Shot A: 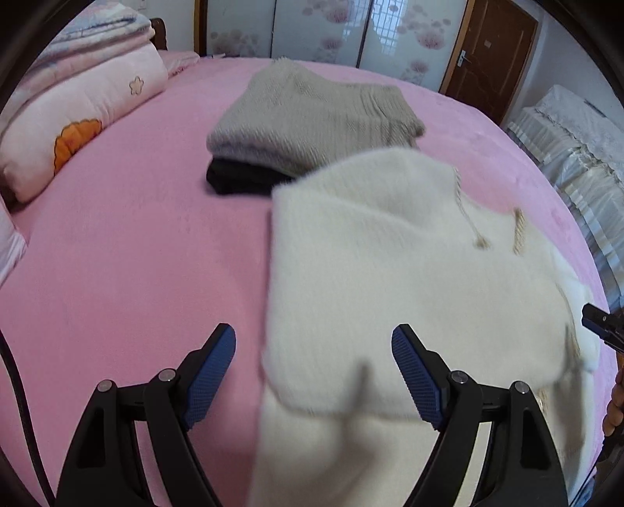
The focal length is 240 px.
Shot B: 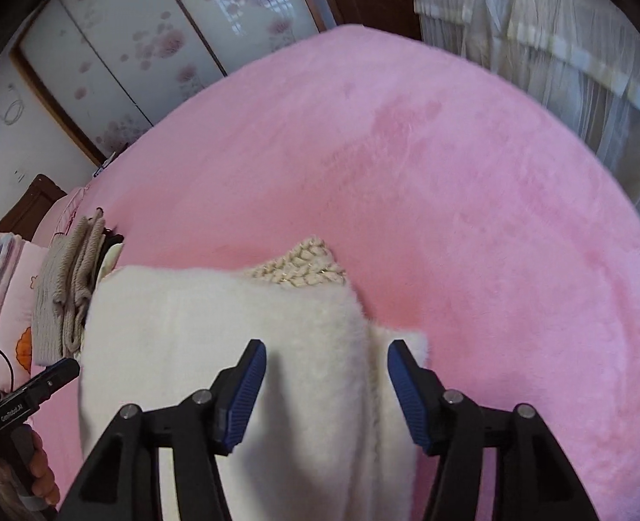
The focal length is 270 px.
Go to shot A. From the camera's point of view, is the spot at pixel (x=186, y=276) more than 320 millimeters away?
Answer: no
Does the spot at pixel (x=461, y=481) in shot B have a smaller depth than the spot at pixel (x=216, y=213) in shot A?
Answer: yes
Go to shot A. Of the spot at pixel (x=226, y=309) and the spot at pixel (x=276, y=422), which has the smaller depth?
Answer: the spot at pixel (x=276, y=422)
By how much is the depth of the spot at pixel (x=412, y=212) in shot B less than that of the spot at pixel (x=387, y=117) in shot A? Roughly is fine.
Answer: 36 millimeters
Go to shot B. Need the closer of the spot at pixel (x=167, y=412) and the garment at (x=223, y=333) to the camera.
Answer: the spot at pixel (x=167, y=412)
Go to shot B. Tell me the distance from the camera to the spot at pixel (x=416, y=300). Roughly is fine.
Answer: 163 millimeters
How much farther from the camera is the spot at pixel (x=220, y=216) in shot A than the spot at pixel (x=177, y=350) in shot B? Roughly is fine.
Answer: 62 millimeters
